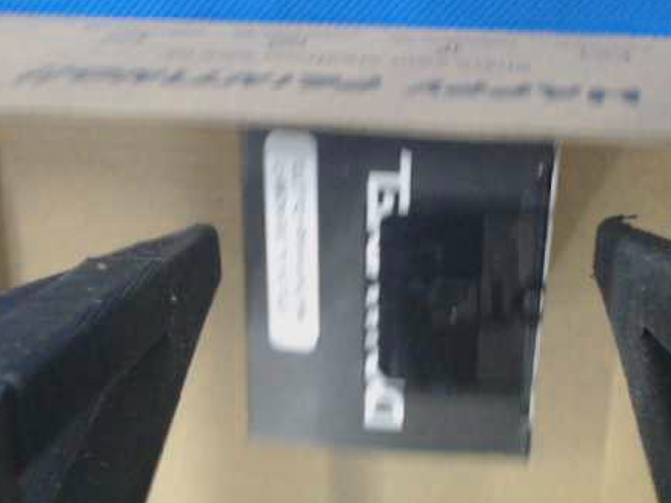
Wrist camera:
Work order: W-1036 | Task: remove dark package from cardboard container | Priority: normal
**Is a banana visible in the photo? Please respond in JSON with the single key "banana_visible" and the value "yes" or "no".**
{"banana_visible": "no"}

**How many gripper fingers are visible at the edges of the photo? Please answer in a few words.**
Two gripper fingers

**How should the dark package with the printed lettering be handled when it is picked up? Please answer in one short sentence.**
Grasp it gently by opposite sides and lift it straight up to avoid crushing it.

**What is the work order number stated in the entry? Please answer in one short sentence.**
The work order number is W-1036.

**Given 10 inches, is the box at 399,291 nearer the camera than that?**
yes

